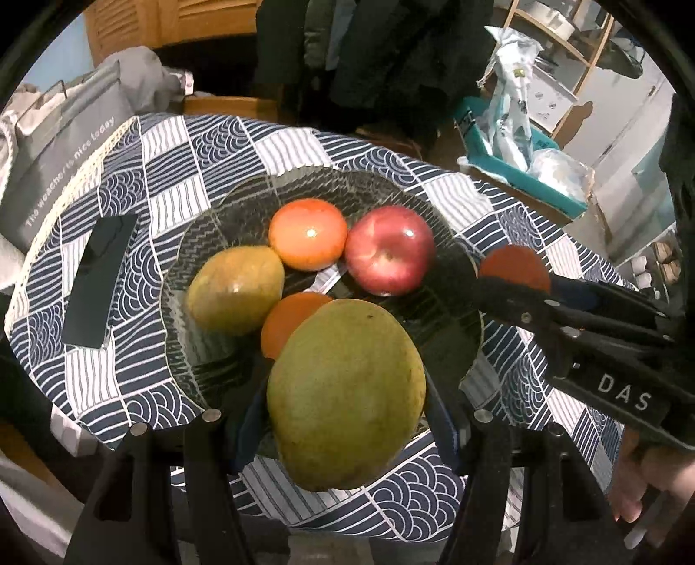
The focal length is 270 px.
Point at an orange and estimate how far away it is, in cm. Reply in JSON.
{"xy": [289, 317], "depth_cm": 16.4}
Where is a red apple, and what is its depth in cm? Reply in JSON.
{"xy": [389, 250], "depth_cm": 18.9}
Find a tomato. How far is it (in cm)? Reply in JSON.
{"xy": [307, 235], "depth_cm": 19.9}
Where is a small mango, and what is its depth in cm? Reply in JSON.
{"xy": [235, 289], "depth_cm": 16.3}
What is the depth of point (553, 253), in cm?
29.3
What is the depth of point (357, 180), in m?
0.24
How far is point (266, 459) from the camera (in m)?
0.16
